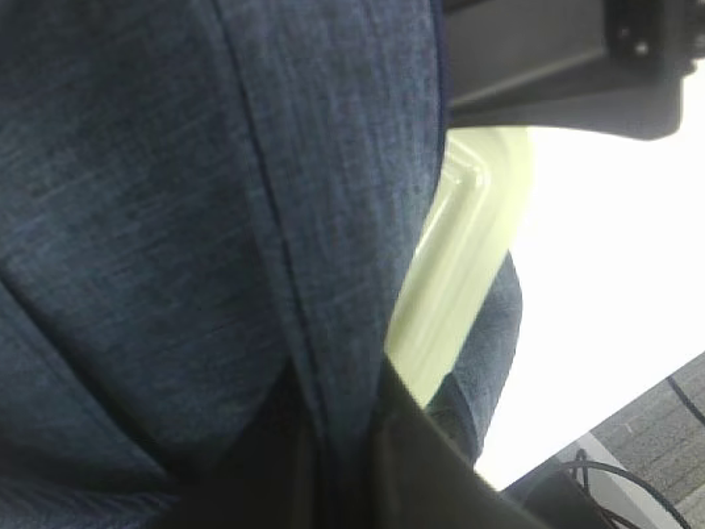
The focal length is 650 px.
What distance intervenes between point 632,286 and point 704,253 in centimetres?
4.5

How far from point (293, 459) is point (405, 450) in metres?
0.014

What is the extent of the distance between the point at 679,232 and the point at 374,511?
0.336 metres

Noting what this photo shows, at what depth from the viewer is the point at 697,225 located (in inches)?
14.12

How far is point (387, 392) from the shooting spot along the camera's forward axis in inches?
3.95

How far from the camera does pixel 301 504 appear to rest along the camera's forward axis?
0.073 m

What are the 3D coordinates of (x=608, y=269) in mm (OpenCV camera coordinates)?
(136, 2, 353)

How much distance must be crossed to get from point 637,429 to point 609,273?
1.156 metres

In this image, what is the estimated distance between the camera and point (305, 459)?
0.083m

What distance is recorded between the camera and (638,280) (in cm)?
35.9

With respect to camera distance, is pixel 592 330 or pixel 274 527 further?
pixel 592 330

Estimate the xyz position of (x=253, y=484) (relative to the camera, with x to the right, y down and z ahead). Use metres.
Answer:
(-0.012, 0.025, 0.077)

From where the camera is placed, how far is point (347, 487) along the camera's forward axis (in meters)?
0.087

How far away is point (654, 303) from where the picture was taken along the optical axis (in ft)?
1.209

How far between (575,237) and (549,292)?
0.105ft

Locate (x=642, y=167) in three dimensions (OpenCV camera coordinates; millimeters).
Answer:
(151, -51, 343)

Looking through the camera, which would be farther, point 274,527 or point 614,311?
point 614,311

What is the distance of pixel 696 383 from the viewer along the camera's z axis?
4.507ft

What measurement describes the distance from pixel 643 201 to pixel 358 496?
308 mm

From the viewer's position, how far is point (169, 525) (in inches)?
2.72
